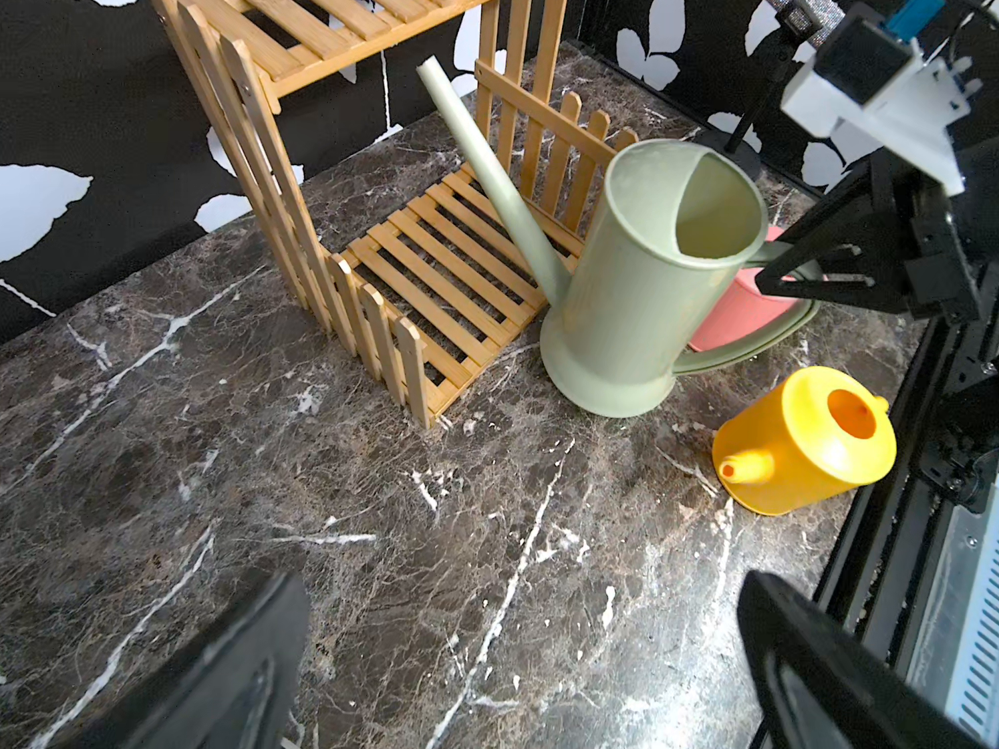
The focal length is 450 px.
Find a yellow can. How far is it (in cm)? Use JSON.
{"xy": [806, 445], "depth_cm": 35.1}
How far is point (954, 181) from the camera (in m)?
0.216
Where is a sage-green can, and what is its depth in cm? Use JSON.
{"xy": [641, 297], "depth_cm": 31.9}
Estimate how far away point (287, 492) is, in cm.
40.0
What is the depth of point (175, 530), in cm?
37.5
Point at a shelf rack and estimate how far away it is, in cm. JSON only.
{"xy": [335, 11], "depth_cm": 27.7}
